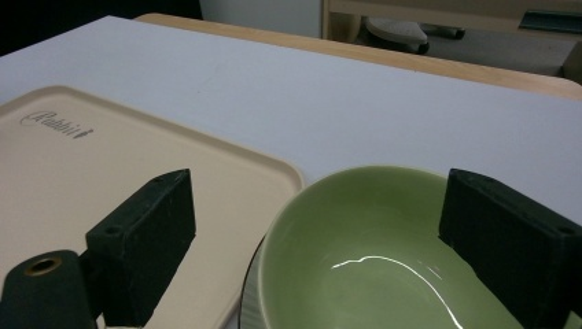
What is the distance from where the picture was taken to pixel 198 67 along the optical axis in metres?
0.416

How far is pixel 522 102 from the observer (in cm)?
32.4

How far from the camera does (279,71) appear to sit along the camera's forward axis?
0.397 meters

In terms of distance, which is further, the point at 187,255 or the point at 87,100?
the point at 87,100

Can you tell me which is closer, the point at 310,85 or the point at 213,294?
the point at 213,294

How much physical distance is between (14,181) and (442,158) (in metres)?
0.384

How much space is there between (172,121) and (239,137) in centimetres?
7.4

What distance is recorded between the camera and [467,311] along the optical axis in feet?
0.523

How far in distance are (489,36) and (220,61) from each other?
74.32 inches

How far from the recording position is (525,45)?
1.607 m

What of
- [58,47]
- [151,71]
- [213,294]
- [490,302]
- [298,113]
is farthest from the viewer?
[58,47]

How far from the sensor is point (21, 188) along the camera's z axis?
10.18 inches

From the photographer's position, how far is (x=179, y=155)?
0.281 metres

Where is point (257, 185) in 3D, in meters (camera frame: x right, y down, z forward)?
(-0.028, 0.018, 0.249)

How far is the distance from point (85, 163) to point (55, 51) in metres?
0.339

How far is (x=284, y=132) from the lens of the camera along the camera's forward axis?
30.2cm

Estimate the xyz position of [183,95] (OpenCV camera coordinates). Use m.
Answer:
(-0.131, -0.084, 0.364)
